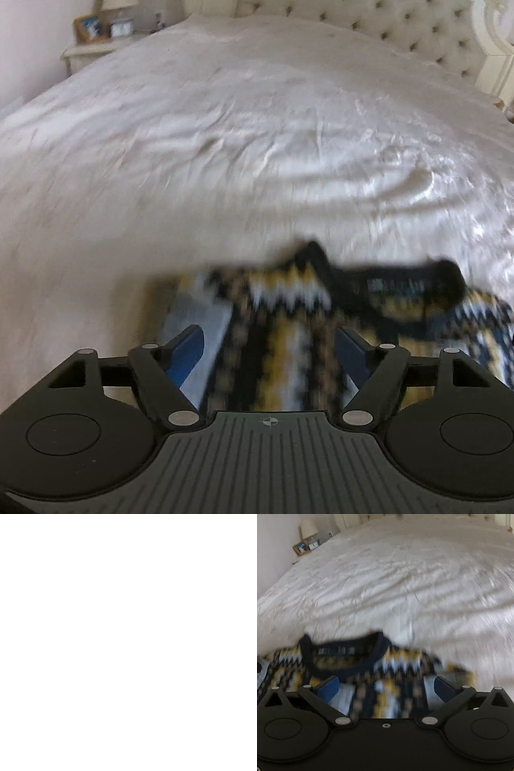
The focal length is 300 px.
Need depth of the white bed at (233, 158) from the camera.
Answer: approximately 352 mm
Of the small knit sweater at (285, 335) and the spot at pixel (483, 275), which lies nearer to the camera?
Answer: the small knit sweater at (285, 335)
Can you tell if the spot at pixel (414, 150) is closer to the camera than the spot at pixel (170, 403)?
Answer: no
